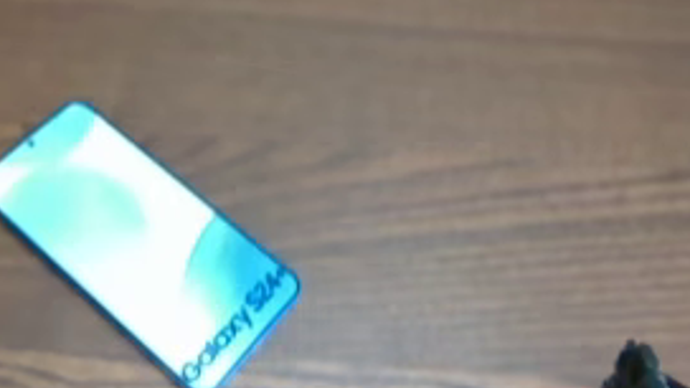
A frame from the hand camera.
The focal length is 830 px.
Q: In this image, which is closer: the surface at [211, 313] or the surface at [325, 148]?
A: surface at [211, 313]
Q: From where the camera is, is the surface at [361, 361] the more distant one compared to the surface at [442, 112]?
A: no
Q: How far back from the lens is the surface at [518, 333]? [millimeters] Digits only.
A: 427
Q: Please give distance of the surface at [211, 313] from the surface at [161, 67]. [millimeters] Digits only.
A: 151
Q: What is the distance between the camera and the surface at [161, 67]? [millimeters] Digits only.
A: 458
